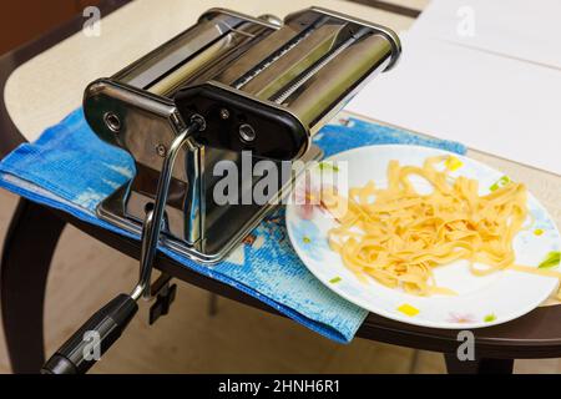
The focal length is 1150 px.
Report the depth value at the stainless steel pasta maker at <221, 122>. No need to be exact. roughly 78 centimetres
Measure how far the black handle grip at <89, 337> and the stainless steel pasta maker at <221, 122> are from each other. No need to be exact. roughly 17 centimetres
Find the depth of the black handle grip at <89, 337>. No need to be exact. roughly 77 centimetres
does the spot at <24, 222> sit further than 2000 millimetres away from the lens no
